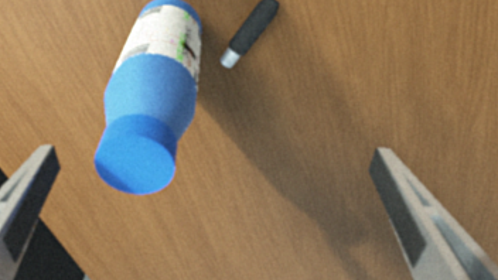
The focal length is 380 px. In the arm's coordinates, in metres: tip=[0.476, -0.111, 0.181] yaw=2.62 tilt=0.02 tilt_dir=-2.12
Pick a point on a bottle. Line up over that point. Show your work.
Bottle: at (150, 98)
Going straight down, the gripper lands at: (214, 11)
Gap right in the picture ~ -0.025 m
Gap up in the picture ~ 0.004 m
Picture right, in the arm's axes = (cos(yaw), sin(yaw)) = (cos(2.62), sin(2.62)) = (-0.867, 0.498)
Picture up, in the arm's axes = (-sin(yaw), cos(yaw)) = (-0.498, -0.867)
Move = gap right * picture right + gap up * picture up = -0.025 * (-0.867, 0.498) + 0.004 * (-0.498, -0.867) = (0.020, -0.016) m
Goal = tip + move = (0.476, -0.111) + (0.020, -0.016) = (0.496, -0.127) m
Distance to move = sqrt(0.020**2 + (-0.016)**2) = 0.026 m
Lined up already (within 0.02 m)? 0.026 >= 0.02, so no
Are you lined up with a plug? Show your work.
Plug: at (251, 30)
Going straight down, the gripper lands at: (214, 11)
Gap right in the picture ~ 0.024 m
Gap up in the picture ~ -0.007 m
Picture right, in the arm's axes = (cos(yaw), sin(yaw)) = (cos(2.62), sin(2.62)) = (-0.867, 0.498)
Picture up, in the arm's axes = (-sin(yaw), cos(yaw)) = (-0.498, -0.867)
Move = gap right * picture right + gap up * picture up = 0.024 * (-0.867, 0.498) + (-0.007) * (-0.498, -0.867) = (-0.017, 0.018) m
Goal = tip + move = (0.476, -0.111) + (-0.017, 0.018) = (0.459, -0.093) m
Distance to move = sqrt((-0.017)**2 + 0.018**2) = 0.025 m
Lined up (within 0.02 m)? 0.025 >= 0.02, so no
